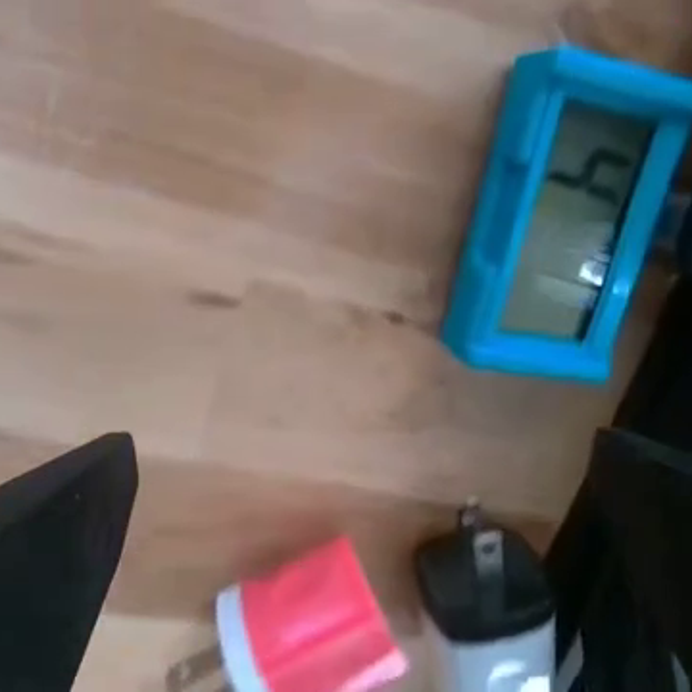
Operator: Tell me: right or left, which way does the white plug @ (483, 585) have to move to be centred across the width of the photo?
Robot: left
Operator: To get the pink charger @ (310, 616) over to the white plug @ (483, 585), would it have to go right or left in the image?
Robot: right
